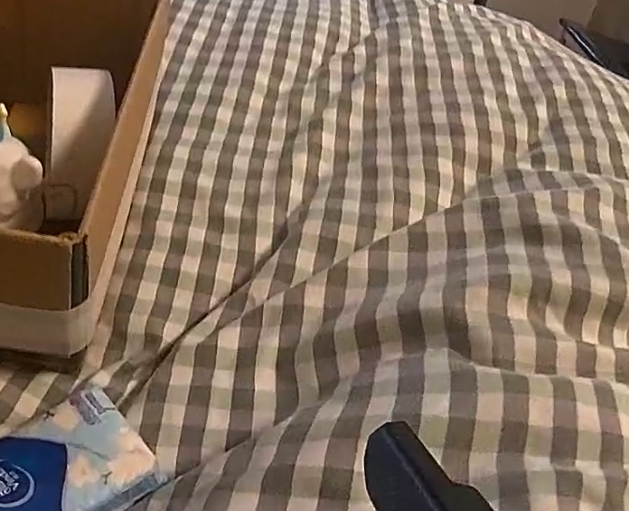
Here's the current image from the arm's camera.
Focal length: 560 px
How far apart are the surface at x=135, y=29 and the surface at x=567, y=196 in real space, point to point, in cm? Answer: Roughly 24.9 centimetres in a straight line.
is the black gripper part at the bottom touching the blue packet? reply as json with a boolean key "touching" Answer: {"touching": false}
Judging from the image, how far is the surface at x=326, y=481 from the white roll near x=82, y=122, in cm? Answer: Roughly 18.6 centimetres in a straight line.
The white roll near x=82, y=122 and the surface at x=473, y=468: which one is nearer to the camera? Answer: That would be the surface at x=473, y=468.
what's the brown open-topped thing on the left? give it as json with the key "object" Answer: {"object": "cardboard box"}
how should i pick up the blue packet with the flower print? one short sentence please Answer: pinch it gently by its sides so you don't crush or tear the packaging.
